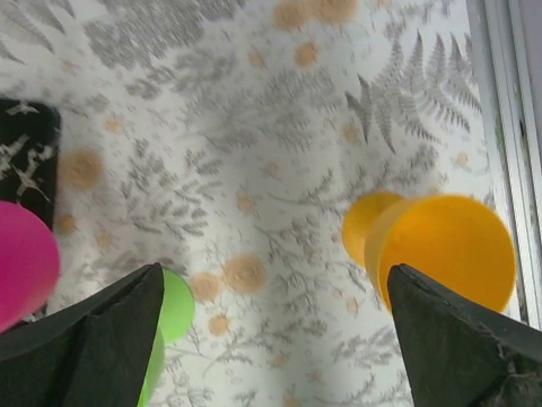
(1) What's the z-distance of pixel (238, 164) from the camera? No need to be exact.
Solution: 0.41 m
(2) Say the depth of pixel (323, 131). No need to be exact.
Solution: 0.41 m
(3) What distance is there between pixel (242, 22) and pixel (225, 98)? No need to be exact.
Solution: 0.07 m
(4) Distance from pixel (323, 131) to pixel (68, 230)? No need to be exact.
Solution: 0.26 m
(5) How far off is pixel (242, 22) from whoever took this picture? No need to be exact.
Solution: 0.40 m
